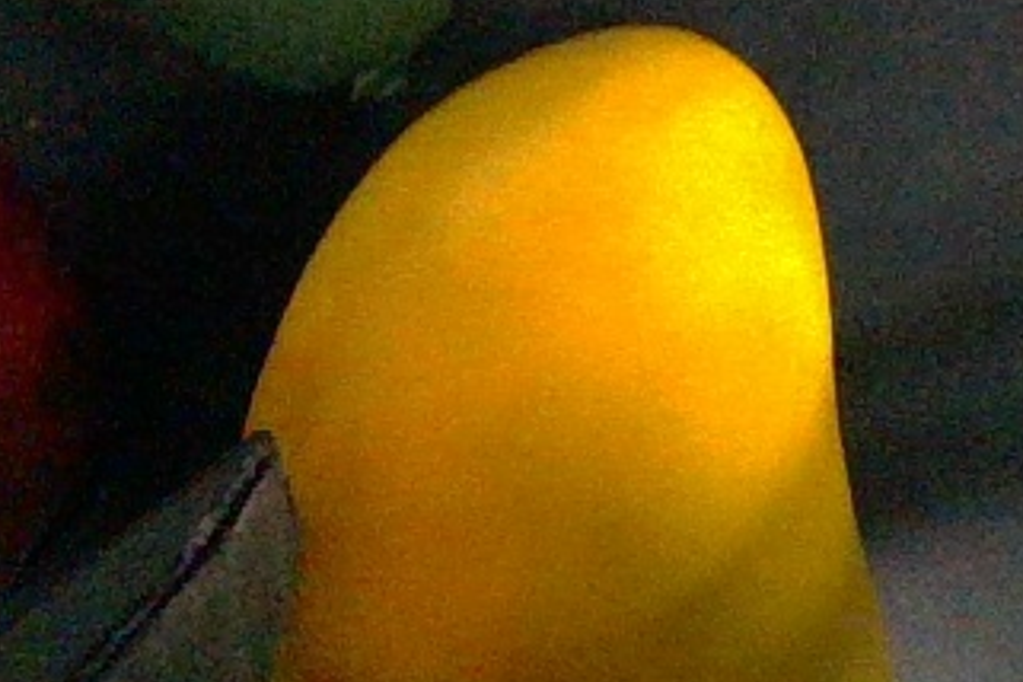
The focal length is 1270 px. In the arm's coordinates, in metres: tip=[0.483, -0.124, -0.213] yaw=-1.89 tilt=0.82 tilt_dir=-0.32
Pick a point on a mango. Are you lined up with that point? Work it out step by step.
Mango: at (591, 527)
Spot straight below the gripper: (787, 476)
Error right in the image ~ -0.016 m
Error up in the image ~ -0.004 m
Image right, in the arm's axes = (cos(yaw), sin(yaw)) = (cos(-1.89), sin(-1.89)) = (-0.314, -0.949)
Image up, in the arm's axes = (-sin(yaw), cos(yaw)) = (0.949, -0.314)
Move = error right * image right + error up * image up = -0.016 * (-0.314, -0.949) + (-0.004) * (0.949, -0.314) = (0.001, 0.016) m
Goal = tip + move = (0.483, -0.124) + (0.001, 0.016) = (0.484, -0.108) m
Distance to move = sqrt(0.001**2 + 0.016**2) = 0.016 m
Lined up (within 0.02 m)? 0.016 < 0.02, so yes
